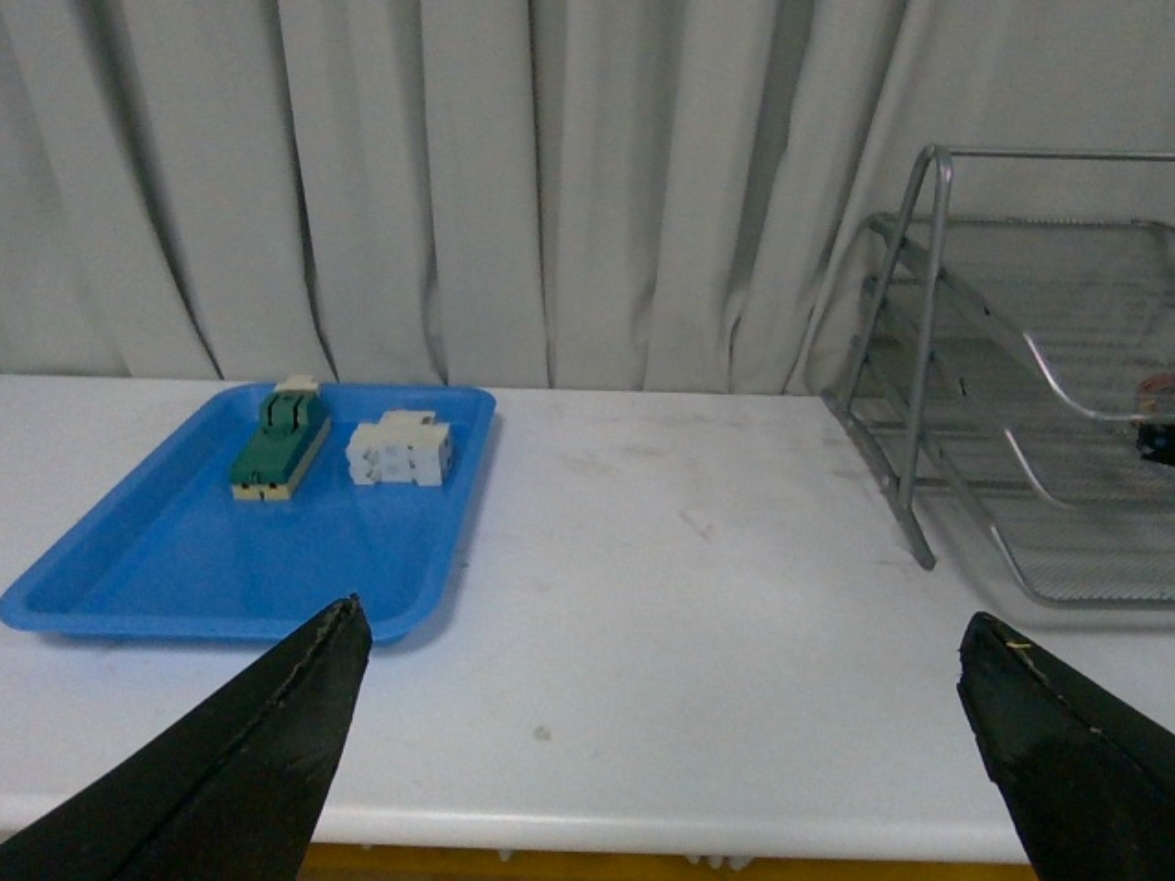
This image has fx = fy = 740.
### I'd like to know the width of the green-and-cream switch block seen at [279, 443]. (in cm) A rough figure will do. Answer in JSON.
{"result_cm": 6}

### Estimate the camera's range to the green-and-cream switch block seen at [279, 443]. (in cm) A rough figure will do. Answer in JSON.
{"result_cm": 61}

